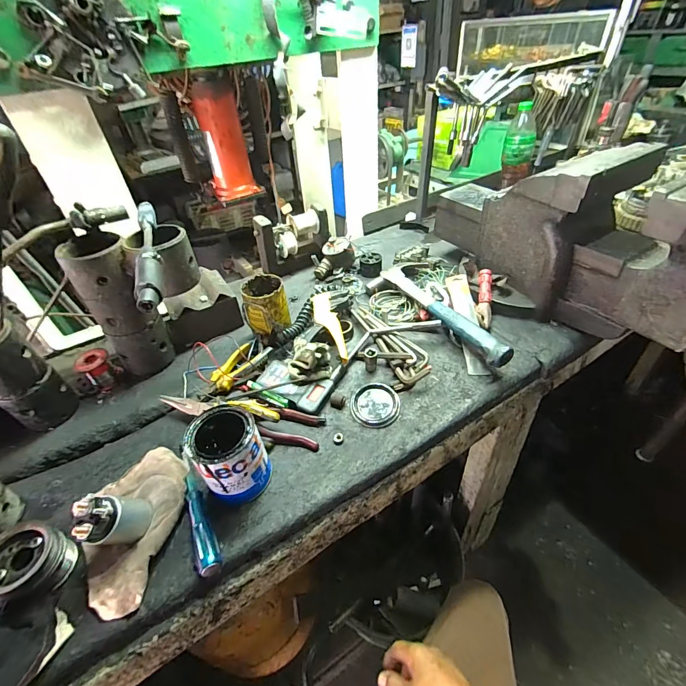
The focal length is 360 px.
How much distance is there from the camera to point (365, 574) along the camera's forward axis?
0.834 metres

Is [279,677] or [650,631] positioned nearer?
[279,677]

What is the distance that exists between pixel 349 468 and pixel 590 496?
48.91 inches

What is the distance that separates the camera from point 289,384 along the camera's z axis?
0.586 meters

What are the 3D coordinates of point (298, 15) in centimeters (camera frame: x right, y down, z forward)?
(-9.0, -67.1, 73.7)

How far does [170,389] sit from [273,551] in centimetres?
31.8

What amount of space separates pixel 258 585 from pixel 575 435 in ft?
4.123

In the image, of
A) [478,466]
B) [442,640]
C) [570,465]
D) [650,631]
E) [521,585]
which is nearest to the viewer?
[442,640]

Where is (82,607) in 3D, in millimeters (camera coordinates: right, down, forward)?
(-290, 294, 400)

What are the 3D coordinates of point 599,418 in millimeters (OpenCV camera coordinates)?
(876, 256, 1229)

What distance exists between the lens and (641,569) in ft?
3.817

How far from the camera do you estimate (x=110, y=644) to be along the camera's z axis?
380 mm

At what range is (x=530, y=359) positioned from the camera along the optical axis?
0.617 m

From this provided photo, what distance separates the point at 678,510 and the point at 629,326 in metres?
0.924

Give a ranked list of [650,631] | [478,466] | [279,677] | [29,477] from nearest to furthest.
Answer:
[29,477] < [478,466] < [279,677] < [650,631]

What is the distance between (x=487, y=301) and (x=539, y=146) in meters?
0.705

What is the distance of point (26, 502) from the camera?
1.592ft

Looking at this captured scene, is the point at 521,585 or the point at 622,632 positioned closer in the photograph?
the point at 622,632

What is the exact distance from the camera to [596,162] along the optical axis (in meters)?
0.528

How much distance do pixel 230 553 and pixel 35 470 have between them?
339mm

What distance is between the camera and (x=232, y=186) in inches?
38.19

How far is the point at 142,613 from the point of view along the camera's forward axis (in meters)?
0.391
